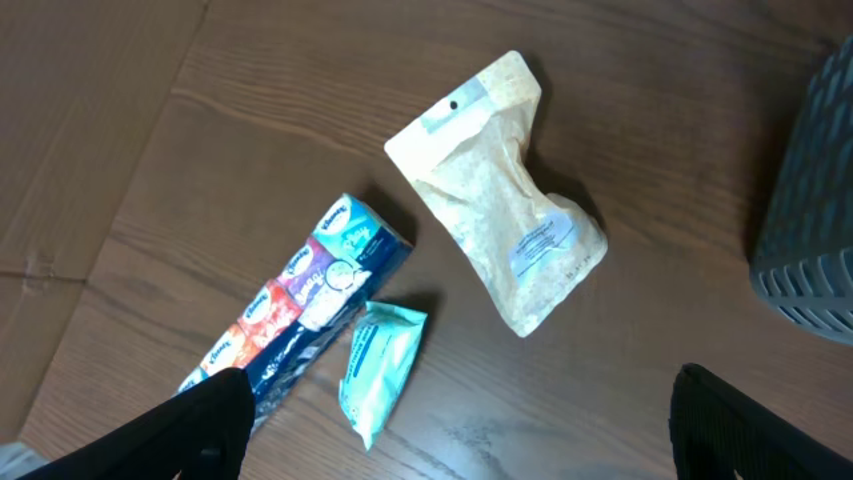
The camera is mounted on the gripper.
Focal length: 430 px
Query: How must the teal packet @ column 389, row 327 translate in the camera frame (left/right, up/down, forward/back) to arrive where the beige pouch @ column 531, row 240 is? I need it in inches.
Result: Right: 4.7 in; up: 2.9 in; back: 0.6 in
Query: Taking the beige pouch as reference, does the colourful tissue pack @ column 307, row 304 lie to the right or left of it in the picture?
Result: Left
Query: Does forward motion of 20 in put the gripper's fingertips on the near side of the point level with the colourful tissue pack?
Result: Nope
